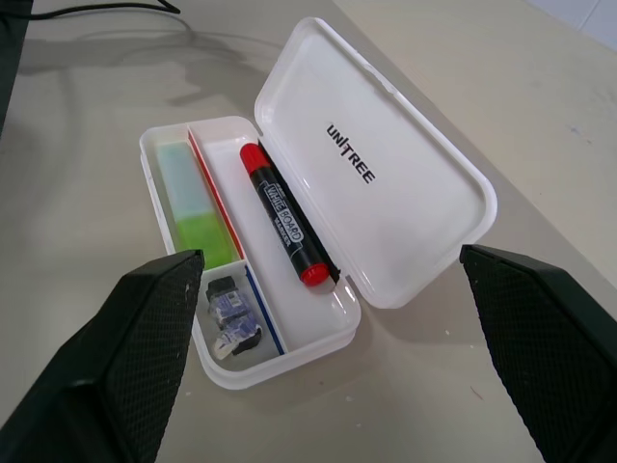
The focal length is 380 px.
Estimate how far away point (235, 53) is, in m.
0.409
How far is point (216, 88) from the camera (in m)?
0.365
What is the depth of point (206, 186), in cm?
26.5
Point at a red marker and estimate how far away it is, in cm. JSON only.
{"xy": [309, 265], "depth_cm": 22.4}
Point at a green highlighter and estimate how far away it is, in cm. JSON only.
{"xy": [202, 231], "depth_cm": 23.4}
